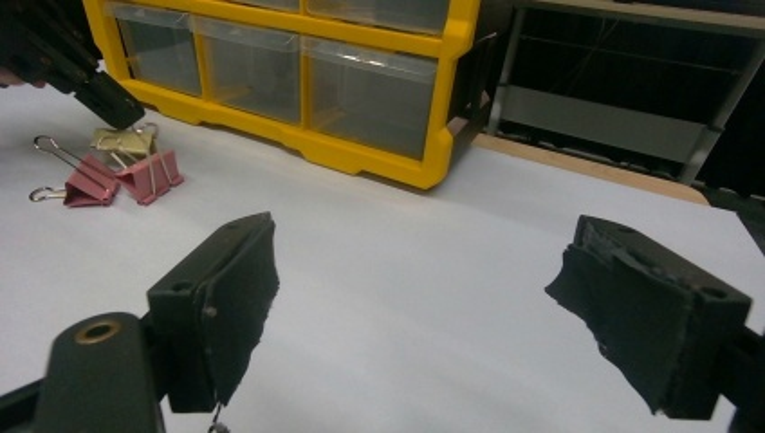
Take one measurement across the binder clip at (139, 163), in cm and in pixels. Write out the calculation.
Physical size ≈ 3.7 cm
Edge pixels: (116, 177), (161, 151)
Apparent size = √((161 − 116)² + (177 − 151)²) = 52 px
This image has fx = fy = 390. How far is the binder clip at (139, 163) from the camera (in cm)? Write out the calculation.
Distance from the camera = focal length × physical size / apparent size = 390 × 3.7 / 52 = 27.8 cm
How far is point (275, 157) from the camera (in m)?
0.363
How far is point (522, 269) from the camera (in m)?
0.258
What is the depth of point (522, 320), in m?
0.221
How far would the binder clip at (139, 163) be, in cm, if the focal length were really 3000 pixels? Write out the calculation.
Distance from the camera = focal length × physical size / apparent size = 3000 × 3.7 / 52 = 213.5 cm
